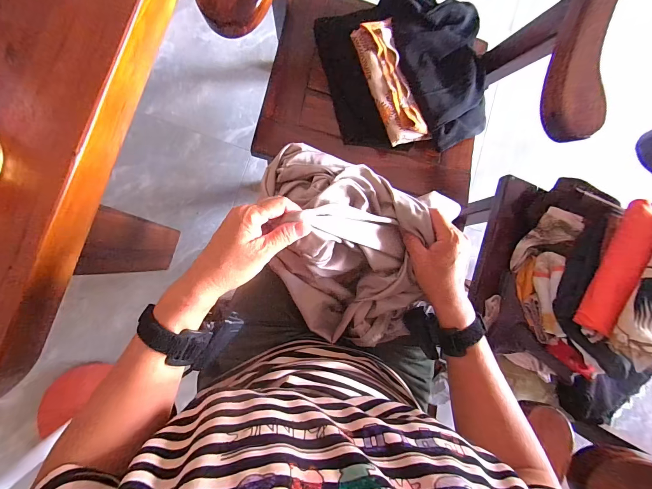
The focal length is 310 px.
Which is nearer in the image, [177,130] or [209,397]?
[209,397]

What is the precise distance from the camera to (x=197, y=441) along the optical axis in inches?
9.28

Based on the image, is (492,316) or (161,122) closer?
(492,316)

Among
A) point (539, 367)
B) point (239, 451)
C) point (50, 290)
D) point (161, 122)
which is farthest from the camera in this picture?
point (161, 122)

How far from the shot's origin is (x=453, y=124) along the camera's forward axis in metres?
0.650

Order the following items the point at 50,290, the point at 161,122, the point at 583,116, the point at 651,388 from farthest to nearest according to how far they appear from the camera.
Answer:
the point at 651,388, the point at 161,122, the point at 583,116, the point at 50,290

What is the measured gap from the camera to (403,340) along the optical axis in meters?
0.466

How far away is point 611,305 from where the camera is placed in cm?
47.9

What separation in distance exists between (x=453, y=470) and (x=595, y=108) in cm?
53.2

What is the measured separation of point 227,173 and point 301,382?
84.6 centimetres

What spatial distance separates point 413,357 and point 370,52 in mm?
575

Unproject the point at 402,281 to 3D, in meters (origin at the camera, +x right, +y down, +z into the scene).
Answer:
(0.099, 0.048, 0.398)

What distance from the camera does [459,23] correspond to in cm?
65.1

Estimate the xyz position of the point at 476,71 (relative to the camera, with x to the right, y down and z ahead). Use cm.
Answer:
(31.8, -36.4, 64.8)

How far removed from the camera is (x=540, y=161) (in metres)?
1.086

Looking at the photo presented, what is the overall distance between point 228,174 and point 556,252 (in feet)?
3.043

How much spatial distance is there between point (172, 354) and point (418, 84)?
657 millimetres

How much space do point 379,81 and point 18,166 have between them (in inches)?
22.73

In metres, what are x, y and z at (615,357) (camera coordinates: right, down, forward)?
(0.493, 0.192, 0.524)

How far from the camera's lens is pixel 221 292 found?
11.25 inches

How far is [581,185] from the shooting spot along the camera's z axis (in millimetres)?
636

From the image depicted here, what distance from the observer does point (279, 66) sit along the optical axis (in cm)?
65.0

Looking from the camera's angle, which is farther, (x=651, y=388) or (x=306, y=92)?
(x=651, y=388)
